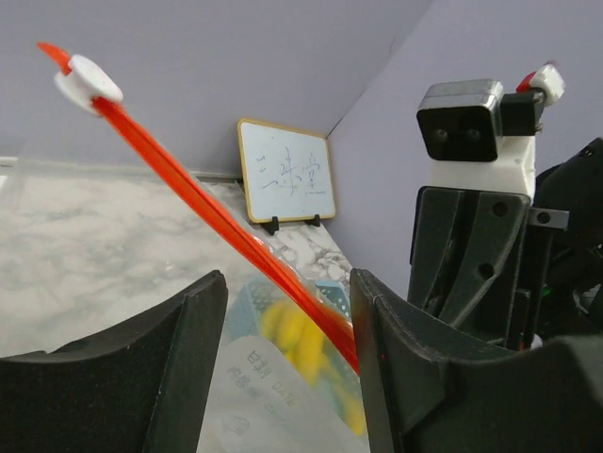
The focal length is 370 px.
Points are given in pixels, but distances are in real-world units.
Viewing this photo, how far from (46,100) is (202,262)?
1.055ft

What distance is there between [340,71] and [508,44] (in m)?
0.326

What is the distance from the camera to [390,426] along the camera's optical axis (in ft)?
0.284

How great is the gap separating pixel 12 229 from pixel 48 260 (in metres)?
0.060

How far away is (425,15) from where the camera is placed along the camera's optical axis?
0.789 meters

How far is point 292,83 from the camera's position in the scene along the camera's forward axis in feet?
2.448

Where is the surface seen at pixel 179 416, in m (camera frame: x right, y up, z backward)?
(-0.032, -0.047, -0.092)

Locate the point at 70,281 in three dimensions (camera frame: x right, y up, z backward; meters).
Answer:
(-0.303, -0.065, -0.473)

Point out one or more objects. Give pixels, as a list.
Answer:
- white slider (88, 80)
- zipper (217, 222)

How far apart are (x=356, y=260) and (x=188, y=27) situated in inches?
24.63

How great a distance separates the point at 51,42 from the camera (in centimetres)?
45.8

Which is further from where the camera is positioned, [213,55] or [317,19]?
[317,19]

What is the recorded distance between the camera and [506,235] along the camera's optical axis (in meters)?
0.185

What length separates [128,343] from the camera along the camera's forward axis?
0.246 ft

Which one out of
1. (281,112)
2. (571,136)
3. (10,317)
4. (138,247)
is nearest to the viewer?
(10,317)

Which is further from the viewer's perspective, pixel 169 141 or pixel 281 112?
pixel 281 112

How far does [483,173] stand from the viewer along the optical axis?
8.26 inches

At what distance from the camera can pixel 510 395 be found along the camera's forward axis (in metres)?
0.043
